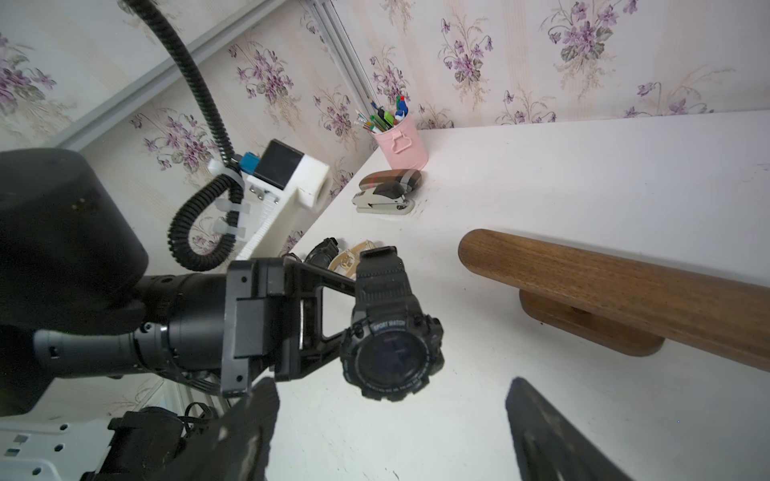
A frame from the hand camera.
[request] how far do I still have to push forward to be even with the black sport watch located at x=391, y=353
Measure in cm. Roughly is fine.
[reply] 3
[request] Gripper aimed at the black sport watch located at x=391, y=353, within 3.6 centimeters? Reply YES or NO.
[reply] YES
